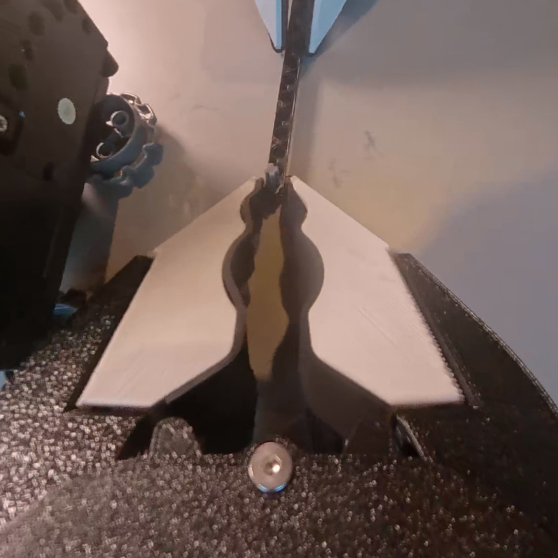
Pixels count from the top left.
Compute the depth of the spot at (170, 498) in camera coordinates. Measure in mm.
About 54 mm.
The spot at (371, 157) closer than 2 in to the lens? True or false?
False.
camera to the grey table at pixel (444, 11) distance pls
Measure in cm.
About 15.2 cm.
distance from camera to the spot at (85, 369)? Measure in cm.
About 7.3 cm.
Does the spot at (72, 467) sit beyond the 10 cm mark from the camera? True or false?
False.
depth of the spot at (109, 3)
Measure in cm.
About 16.4 cm.
